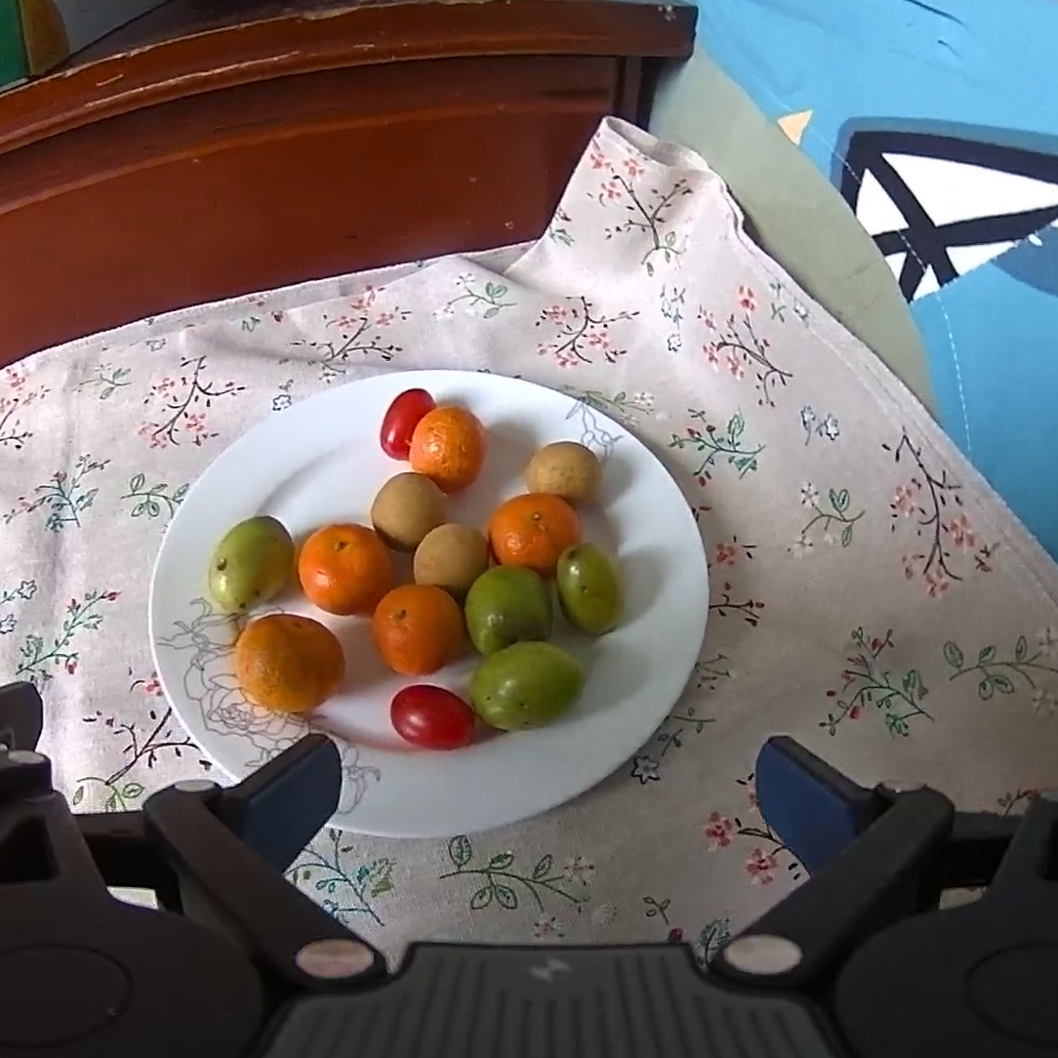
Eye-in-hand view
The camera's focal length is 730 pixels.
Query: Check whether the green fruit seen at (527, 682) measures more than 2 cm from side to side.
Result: Yes.
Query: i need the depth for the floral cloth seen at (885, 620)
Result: Approx. 24.2 cm.
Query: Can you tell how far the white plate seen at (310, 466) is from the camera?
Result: Approx. 29.4 cm.
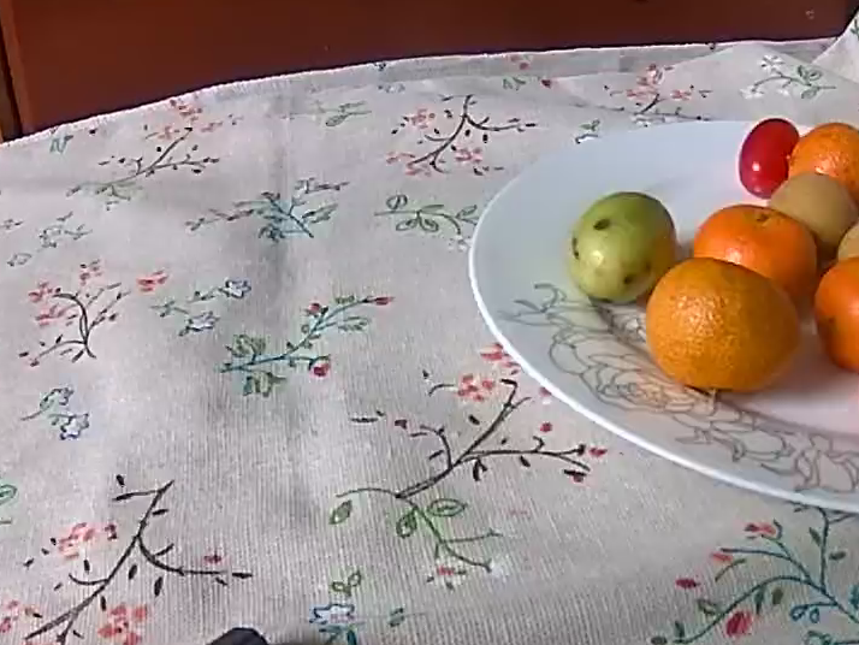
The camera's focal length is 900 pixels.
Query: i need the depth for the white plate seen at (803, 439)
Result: Approx. 19.2 cm.
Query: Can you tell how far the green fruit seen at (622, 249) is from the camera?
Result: Approx. 22.6 cm.
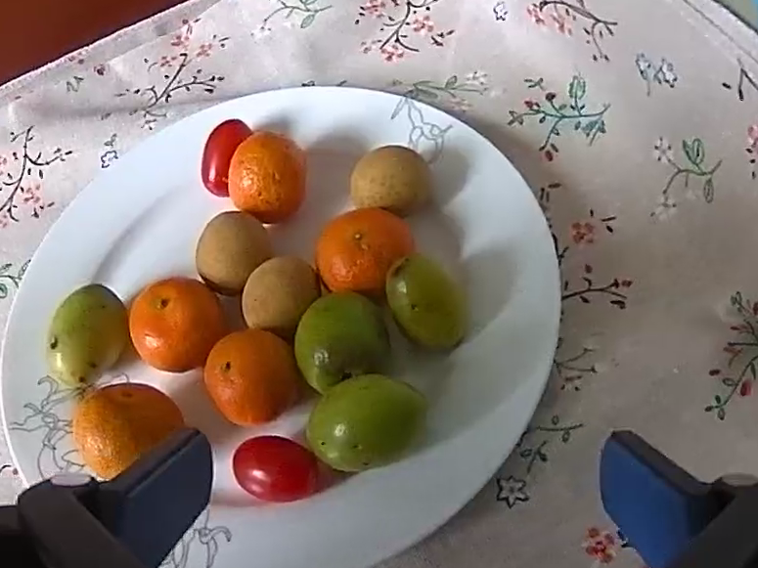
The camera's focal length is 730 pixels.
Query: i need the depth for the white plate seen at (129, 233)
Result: Approx. 28.4 cm.
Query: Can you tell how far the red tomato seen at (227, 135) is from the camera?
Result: Approx. 28.0 cm.
